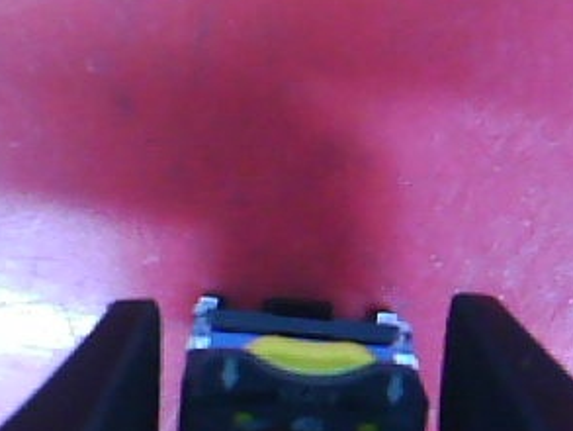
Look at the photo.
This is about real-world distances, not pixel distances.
Point (380, 28) lies at a distance from point (231, 332) of about 5.0 cm.
From the lens, point (231, 332) is about 13.0 cm away.
The image puts point (450, 145) at a depth of 14.8 cm.
The image puts point (411, 30) at a depth of 14.3 cm.
Point (380, 28) sits 14.3 cm from the camera.
